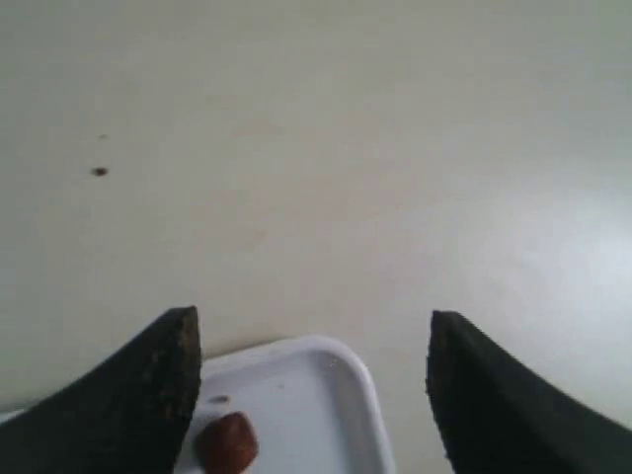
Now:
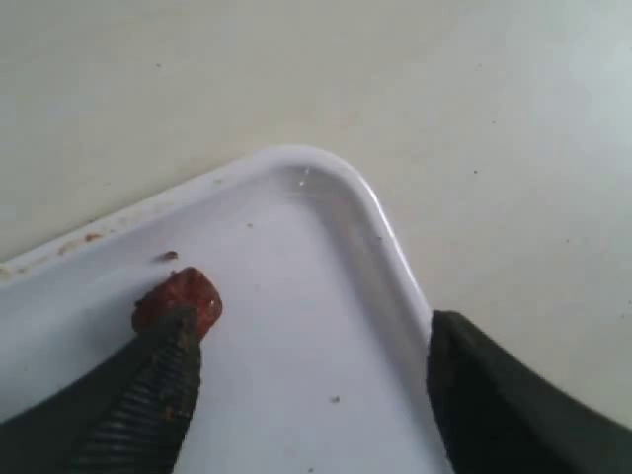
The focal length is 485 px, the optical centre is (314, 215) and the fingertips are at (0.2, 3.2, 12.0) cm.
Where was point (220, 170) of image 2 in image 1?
[276, 344]
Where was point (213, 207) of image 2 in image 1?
[264, 369]
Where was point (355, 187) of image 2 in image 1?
[360, 373]
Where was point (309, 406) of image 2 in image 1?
out of view
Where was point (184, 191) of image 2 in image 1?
[250, 353]
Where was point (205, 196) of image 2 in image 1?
[263, 360]
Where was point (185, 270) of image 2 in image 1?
[237, 413]
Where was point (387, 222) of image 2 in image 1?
[377, 403]
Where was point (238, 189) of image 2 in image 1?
[283, 359]
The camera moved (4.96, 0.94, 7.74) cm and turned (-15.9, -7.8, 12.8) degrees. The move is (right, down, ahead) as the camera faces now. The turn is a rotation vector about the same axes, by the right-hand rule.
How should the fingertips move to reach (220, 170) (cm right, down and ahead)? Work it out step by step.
Same point in image 1: (276, 344)
Lens distortion: small
Corrected for the turn = (276, 344) rotated by (15.9, 7.8, -12.8) degrees = (356, 205)
Disparity in x = 356 − 220 = 136 px
Pixels from centre = 356 − 314 = 42 px
Depth = (focal length × move right − pixels from centre × move ahead) / disparity = (485 × 4.96 − 42 × 7.74) / 136 = (2405.6 − 325.08) / 136 = 2080.52 / 136 = 15.3 cm
Right of the camera = (x − centre x) × depth / focal length = (220 − 314) × 15.3 / 485 = -3.0 cm
Down from the camera = (y − centre y) × depth / focal length = (170 − 215) × 15.3 / 485 = -1.4 cm
Offset = (right, down, depth) − fingertips = (-3.0, -1.4, 15.3) − (0.2, 3.2, 12.0) = (-3.2, -4.6, 3.3) cm
Between the fingers? no
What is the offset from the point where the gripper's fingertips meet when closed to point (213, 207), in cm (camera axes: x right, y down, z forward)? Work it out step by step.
Same point in image 1: (264, 369)
Lens distortion: small
Corrected for the turn = (264, 369) rotated by (15.9, 7.8, -12.8) degrees = (350, 230)
Disparity in x = 350 − 213 = 137 px
Pixels from centre = 350 − 314 = 36 px
Depth = (focal length × move right − pixels from centre × move ahead) / disparity = (485 × 4.96 − 36 × 7.74) / 137 = (2405.6 − 278.64) / 137 = 2126.96 / 137 = 15.5 cm
Right of the camera = (x − centre x) × depth / focal length = (213 − 314) × 15.5 / 485 = -3.2 cm
Down from the camera = (y − centre y) × depth / focal length = (207 − 215) × 15.5 / 485 = -0.3 cm
Offset = (right, down, depth) − fingertips = (-3.2, -0.3, 15.5) − (0.2, 3.2, 12.0) = (-3.4, -3.5, 3.5) cm
Between the fingers? no
